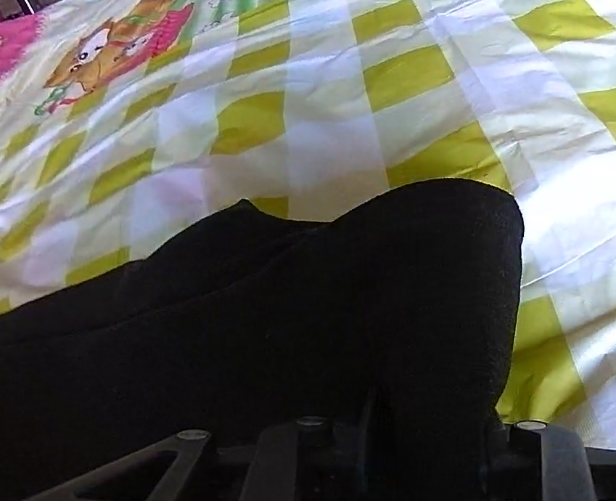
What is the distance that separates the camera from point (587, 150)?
234mm

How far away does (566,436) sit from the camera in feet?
0.271

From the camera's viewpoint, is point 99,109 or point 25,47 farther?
point 25,47

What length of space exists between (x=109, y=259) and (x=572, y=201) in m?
0.269

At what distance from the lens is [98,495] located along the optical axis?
7.2cm

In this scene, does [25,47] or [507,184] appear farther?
[25,47]

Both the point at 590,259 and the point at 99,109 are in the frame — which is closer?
the point at 590,259

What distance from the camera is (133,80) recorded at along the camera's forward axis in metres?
0.566

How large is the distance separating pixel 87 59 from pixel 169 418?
72.1 cm

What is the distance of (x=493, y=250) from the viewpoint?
0.468ft

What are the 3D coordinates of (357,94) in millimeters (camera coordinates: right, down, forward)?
(31, -105, 353)

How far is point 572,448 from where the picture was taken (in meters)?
0.078

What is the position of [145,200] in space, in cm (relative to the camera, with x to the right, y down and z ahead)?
(-11.3, -3.5, 36.0)

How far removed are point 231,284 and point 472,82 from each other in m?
0.202

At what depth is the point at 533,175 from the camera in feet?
0.780

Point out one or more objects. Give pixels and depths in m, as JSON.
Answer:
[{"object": "pants", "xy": [265, 334], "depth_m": 0.183}]

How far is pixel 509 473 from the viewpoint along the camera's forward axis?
86 mm

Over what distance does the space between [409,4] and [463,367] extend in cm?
38.7
